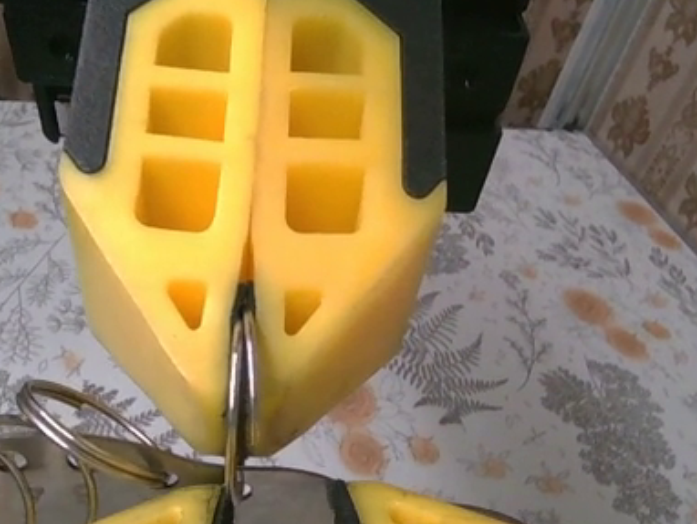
Depth of the surface at [480, 499] from the viewer, in cm?
The depth of the surface at [480, 499] is 42.7 cm.
How far does the surface at [75, 28] lie from the point of view of this shot, in cm?
From the lens, the surface at [75, 28] is about 13.0 cm away.
How far is the surface at [561, 318] from where the picture was taken, in cm?
The surface at [561, 318] sits 57.2 cm from the camera.
Depth to the surface at [586, 119], please. Give it in cm.
Judging by eye, the surface at [586, 119] is 89.2 cm from the camera.
What's the distance from my viewpoint to the surface at [232, 276], in cm?
In camera coordinates, the surface at [232, 276] has a depth of 8.7 cm.
How far from the camera would you say the surface at [161, 313] is, in cm?
The estimated depth of the surface at [161, 313] from the camera is 8.4 cm.
What depth would a depth sensor at the camera report for the surface at [365, 68], in cm?
The distance between the lens and the surface at [365, 68] is 10.0 cm.
